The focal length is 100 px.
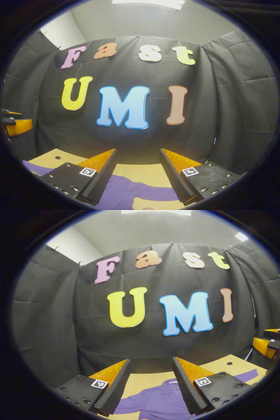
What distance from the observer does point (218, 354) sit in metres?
0.565

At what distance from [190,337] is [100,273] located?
117.8cm

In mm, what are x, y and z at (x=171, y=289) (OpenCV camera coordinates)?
(253, -244, 699)

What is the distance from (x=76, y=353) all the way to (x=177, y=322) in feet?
3.862

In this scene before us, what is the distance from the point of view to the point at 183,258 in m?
0.696

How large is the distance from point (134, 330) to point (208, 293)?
2.420ft

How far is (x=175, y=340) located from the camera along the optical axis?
651 millimetres

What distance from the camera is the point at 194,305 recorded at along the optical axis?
0.644 m

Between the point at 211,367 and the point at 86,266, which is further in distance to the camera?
the point at 86,266

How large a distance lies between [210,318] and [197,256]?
73.9cm

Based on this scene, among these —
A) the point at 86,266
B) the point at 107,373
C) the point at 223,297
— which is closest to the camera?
the point at 107,373

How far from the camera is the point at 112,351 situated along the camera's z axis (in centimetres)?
76.0

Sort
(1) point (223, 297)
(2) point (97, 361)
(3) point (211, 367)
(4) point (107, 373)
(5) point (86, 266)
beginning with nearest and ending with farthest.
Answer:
(4) point (107, 373) → (3) point (211, 367) → (1) point (223, 297) → (2) point (97, 361) → (5) point (86, 266)

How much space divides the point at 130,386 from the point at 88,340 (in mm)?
628

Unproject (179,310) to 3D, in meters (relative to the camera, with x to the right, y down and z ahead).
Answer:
(0.293, -0.040, 0.659)

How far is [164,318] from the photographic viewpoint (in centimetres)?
69.2

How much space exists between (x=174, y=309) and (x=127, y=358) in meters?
0.600

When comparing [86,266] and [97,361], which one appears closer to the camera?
[97,361]

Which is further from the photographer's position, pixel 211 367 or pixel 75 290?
pixel 75 290

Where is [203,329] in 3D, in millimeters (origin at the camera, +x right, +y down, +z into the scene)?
(513, 129, 620)

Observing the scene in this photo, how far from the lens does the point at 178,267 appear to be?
2.304 ft

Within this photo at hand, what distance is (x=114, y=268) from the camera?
2.917 ft

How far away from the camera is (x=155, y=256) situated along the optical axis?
0.793 meters
